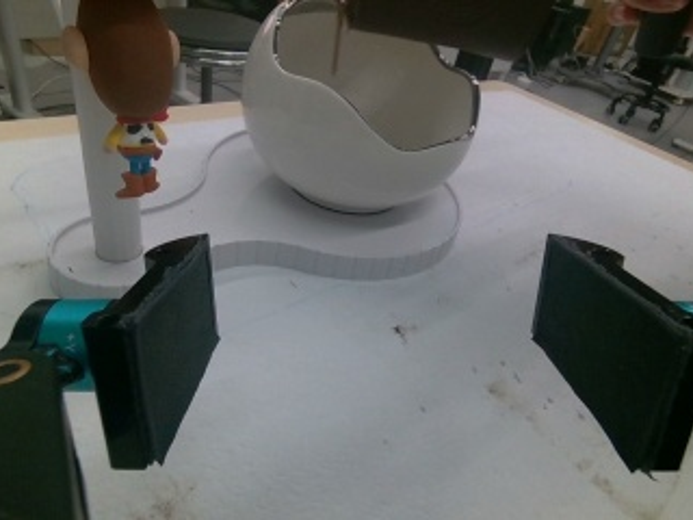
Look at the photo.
How far away from the viewer does pixel (144, 388) sit? Use cm. Digits only. 7
With pixel (299, 345) as zero, what's the depth of pixel (399, 269)? Use cm. Digits only. 5
Along the viewing direction, how far away is pixel (655, 250)? Use cm. Digits only. 38
